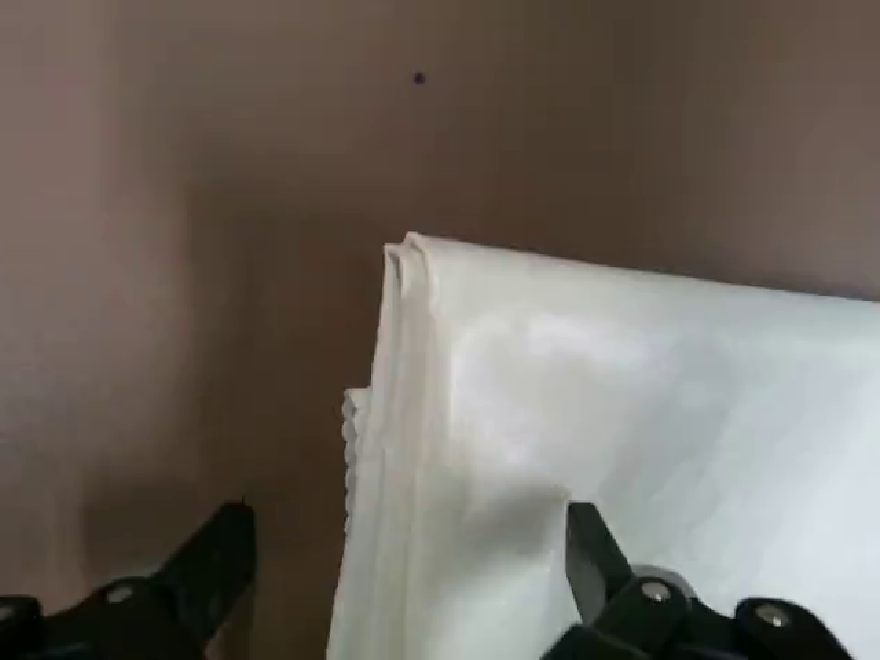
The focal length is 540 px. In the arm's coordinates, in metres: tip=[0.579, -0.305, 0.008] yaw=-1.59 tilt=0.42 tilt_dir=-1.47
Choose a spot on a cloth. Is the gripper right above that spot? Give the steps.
Cloth: at (631, 439)
Going straight down, the gripper lands at: (414, 510)
Offset right in the image ≈ 0.068 m
Offset up in the image ≈ 0.017 m
Image right, in the arm's axes = (cos(yaw), sin(yaw)) = (cos(-1.59), sin(-1.59)) = (-0.019, -1.000)
Image up, in the arm's axes = (-sin(yaw), cos(yaw)) = (1.000, -0.019)
Move = offset right * image right + offset up * image up = 0.068 * (-0.019, -1.000) + 0.017 * (1.000, -0.019) = (0.016, -0.068) m
Goal = tip + move = (0.579, -0.305) + (0.016, -0.068) = (0.595, -0.373) m
Distance to move = sqrt(0.016^2 + (-0.068)^2) = 0.070 m
Lined up (within 0.02 m)? 0.070 >= 0.02, so no
